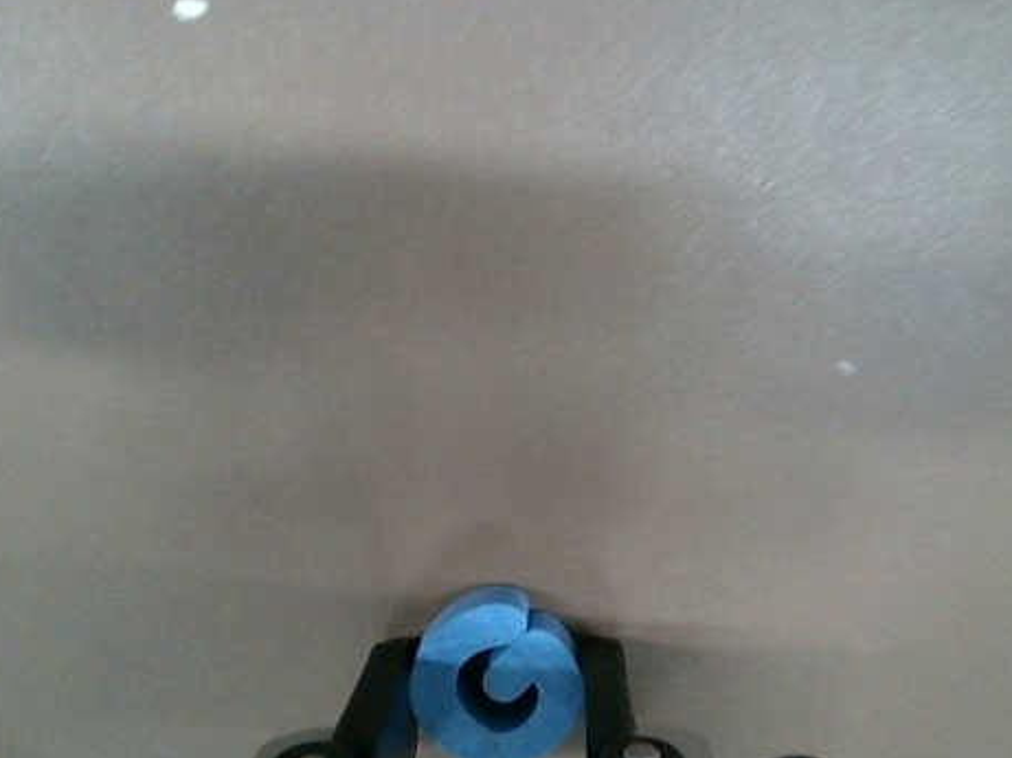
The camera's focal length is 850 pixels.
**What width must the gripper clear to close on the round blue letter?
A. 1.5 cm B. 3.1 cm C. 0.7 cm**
B. 3.1 cm

